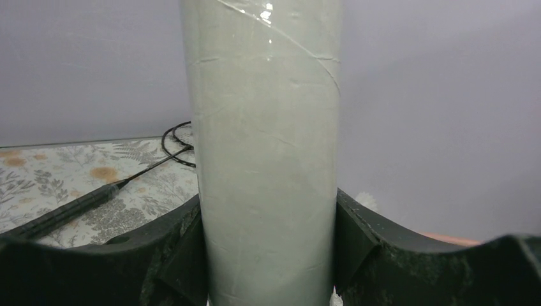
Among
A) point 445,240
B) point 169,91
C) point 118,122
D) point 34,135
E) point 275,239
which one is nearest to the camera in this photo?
point 275,239

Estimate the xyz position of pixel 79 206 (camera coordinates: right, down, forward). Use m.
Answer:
(-0.302, 0.078, 0.425)

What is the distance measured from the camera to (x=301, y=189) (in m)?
0.09

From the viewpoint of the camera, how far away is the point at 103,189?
1.525ft

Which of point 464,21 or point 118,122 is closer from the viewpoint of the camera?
point 464,21

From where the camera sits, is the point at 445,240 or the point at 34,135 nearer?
the point at 445,240

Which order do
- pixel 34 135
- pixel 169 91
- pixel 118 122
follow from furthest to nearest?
1. pixel 169 91
2. pixel 118 122
3. pixel 34 135

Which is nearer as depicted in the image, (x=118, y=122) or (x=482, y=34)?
(x=482, y=34)

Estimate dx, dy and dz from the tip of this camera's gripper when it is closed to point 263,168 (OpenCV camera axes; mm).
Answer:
(-2, -14, -60)

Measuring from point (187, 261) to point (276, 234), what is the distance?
0.03 m

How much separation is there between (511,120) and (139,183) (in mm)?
714

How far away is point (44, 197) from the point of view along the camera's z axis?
441mm

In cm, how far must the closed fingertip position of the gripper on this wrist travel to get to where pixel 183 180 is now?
48.6

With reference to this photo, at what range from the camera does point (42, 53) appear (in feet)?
1.83

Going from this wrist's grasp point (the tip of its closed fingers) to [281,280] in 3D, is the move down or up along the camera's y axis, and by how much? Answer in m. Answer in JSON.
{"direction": "down", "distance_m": 0.026}

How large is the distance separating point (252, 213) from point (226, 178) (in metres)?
0.01

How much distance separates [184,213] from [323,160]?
53mm

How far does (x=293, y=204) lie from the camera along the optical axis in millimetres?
94

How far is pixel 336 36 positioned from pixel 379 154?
0.63 metres

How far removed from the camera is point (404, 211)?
2.138 ft

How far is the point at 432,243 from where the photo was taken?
0.210ft

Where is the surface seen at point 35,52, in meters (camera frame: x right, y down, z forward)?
(-0.478, -0.208, 0.549)

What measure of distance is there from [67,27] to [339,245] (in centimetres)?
70.9

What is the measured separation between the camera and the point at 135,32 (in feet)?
2.14

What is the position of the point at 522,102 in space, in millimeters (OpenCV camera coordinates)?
(447, -95, 489)

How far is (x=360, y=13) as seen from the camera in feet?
2.16

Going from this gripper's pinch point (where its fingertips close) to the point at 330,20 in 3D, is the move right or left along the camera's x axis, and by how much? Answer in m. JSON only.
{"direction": "right", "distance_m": 0.019}
